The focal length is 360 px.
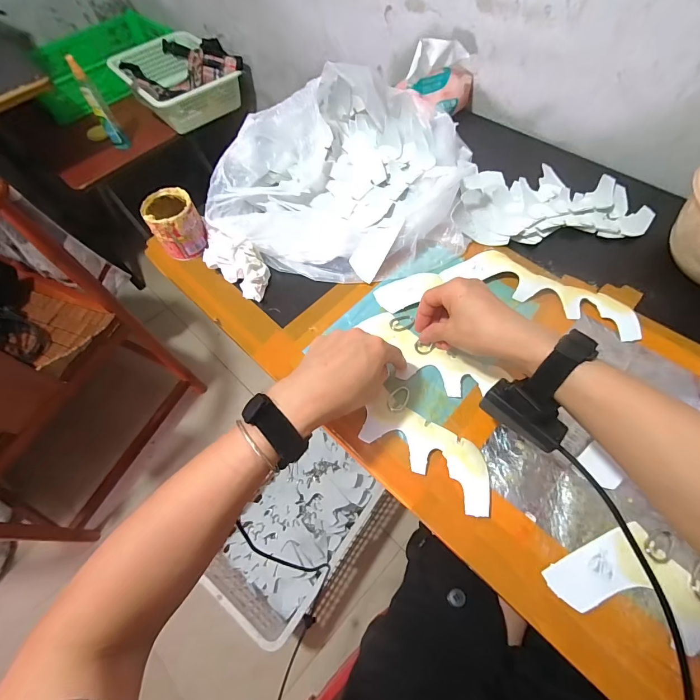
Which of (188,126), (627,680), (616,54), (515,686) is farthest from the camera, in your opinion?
(188,126)

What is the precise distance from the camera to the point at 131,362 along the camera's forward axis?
1.079 meters

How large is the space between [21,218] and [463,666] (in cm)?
91.7

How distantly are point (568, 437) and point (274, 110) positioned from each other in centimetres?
54.4

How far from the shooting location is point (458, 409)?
1.257 feet

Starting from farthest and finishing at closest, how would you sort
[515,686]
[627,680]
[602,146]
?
1. [602,146]
2. [515,686]
3. [627,680]

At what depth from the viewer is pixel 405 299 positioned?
44.9 cm

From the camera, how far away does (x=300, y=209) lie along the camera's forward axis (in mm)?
518

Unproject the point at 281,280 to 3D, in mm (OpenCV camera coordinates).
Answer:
(-93, -95, 485)

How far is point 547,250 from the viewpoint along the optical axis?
1.589 feet

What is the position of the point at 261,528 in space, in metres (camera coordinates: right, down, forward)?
(-0.228, 0.463, 0.927)

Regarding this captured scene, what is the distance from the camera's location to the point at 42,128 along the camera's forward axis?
114.6 centimetres

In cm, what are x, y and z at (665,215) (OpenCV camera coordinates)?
(42.7, -18.2, 48.3)

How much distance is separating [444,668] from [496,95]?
0.820m

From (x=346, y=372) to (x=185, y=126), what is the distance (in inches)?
44.57

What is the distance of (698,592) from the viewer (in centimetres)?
29.3

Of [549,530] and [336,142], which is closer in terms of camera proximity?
[549,530]

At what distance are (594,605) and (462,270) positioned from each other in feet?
1.185

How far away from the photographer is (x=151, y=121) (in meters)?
1.123

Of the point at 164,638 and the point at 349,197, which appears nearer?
the point at 349,197

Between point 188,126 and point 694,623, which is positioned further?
point 188,126

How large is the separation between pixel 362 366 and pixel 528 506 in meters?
0.207

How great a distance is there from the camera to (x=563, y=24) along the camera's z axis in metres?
0.492
